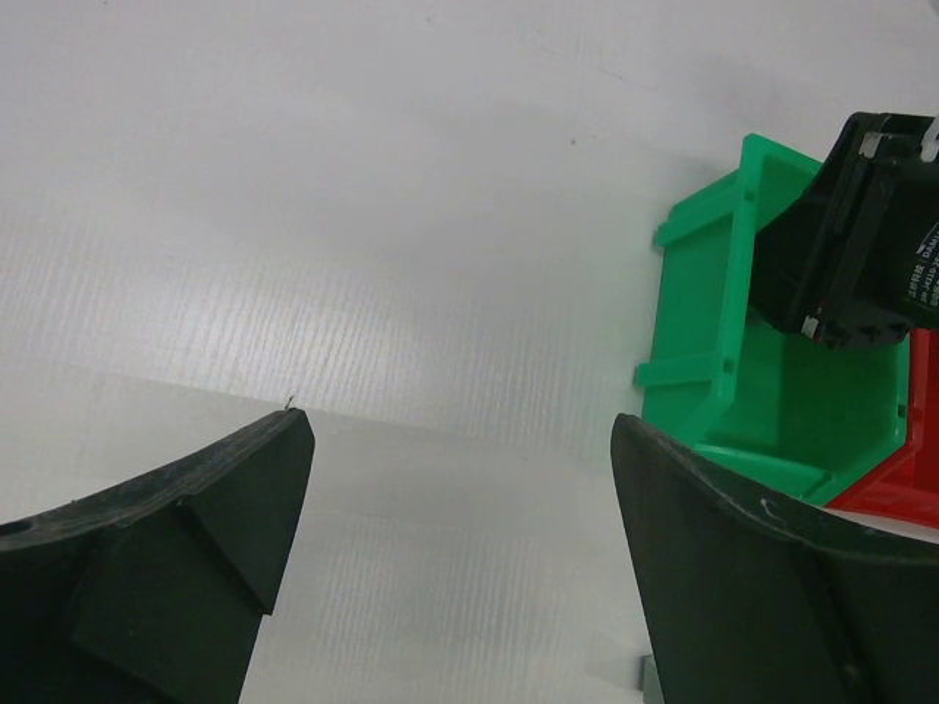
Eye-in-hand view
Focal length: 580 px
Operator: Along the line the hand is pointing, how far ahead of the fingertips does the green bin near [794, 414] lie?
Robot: 11.7 centimeters.
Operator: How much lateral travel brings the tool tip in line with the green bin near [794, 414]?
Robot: Probably 20.2 centimeters right.
